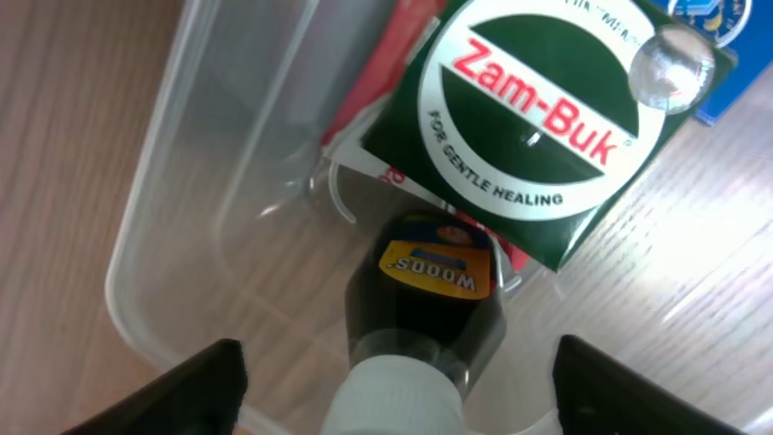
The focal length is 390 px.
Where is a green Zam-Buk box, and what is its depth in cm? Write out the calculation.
Position in the image: (516, 127)
Endpoints: (435, 30), (645, 166)
Size in pixels = sqrt((645 - 435)^2 + (166 - 30)^2) = 250 px
Actual size ≈ 5.8 cm
Distance = focal length * actual size / size in pixels = 390 * 5.8 / 250 = 9.0 cm
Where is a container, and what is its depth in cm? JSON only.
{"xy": [239, 249], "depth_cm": 20.6}
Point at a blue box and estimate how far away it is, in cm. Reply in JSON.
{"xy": [733, 23], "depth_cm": 10.7}
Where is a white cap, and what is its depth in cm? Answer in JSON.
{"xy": [399, 399], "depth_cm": 8.1}
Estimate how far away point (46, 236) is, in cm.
23.1
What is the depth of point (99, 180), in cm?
21.0
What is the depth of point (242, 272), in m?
0.210
